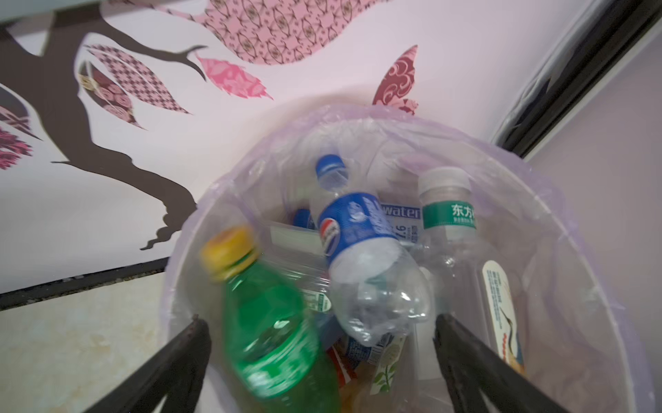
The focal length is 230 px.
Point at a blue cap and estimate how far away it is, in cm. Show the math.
Position in the image: (329, 162)
Endpoints: (315, 168), (341, 159)
Span in pixels = sqrt((341 - 315)^2 + (168 - 159)^2) = 28 px
True span ≈ 2.8 cm
Depth = focal length * true span / span in pixels = 230 * 2.8 / 28 = 23.0 cm
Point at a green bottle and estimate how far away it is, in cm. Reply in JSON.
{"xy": [274, 351], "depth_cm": 13.3}
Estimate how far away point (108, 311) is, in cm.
44.4
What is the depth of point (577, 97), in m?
0.32
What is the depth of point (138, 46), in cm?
21.2
